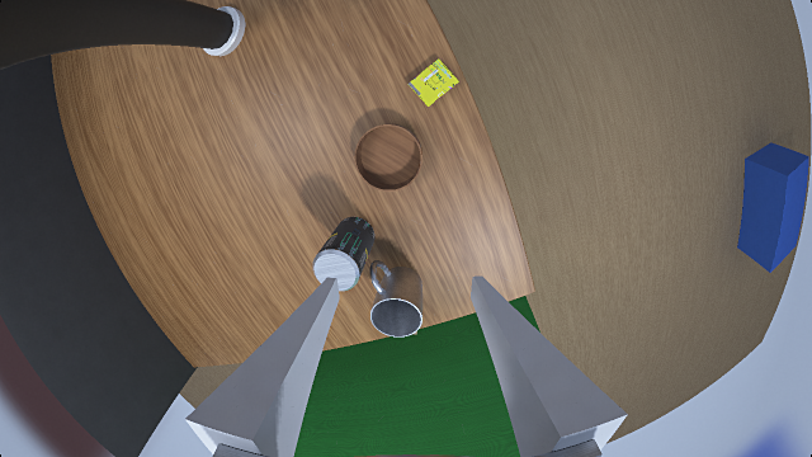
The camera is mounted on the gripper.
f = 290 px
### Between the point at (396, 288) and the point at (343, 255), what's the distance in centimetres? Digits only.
11.3

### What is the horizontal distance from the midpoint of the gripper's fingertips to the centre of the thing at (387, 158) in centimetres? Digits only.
5.0

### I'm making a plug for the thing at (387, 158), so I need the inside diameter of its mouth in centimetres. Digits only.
9.1

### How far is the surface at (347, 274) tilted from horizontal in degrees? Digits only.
0

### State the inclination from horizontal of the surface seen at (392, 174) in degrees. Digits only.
0

